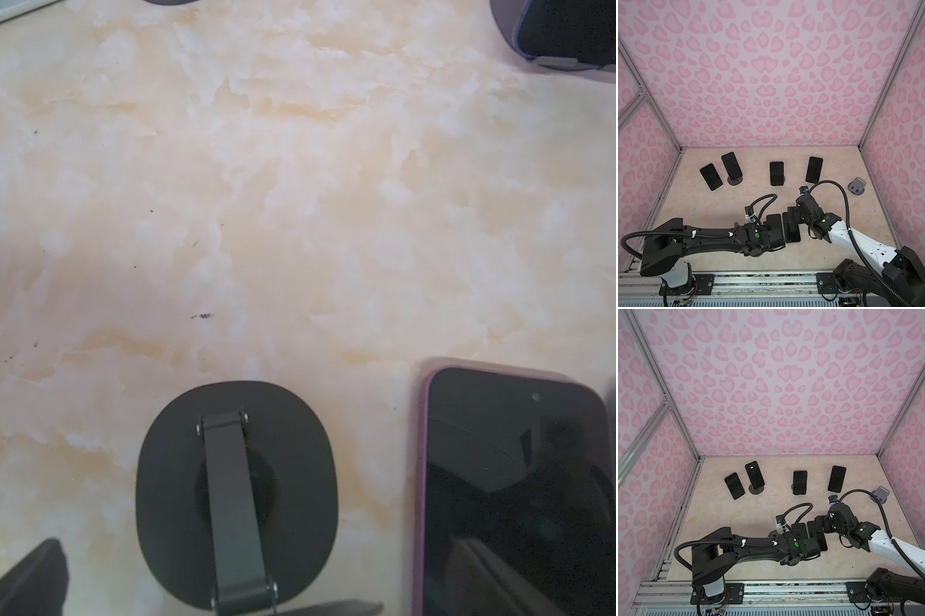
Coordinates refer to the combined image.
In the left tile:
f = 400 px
the dark stand near (235, 492) less than 9 centimetres from the end effector fingertips
yes

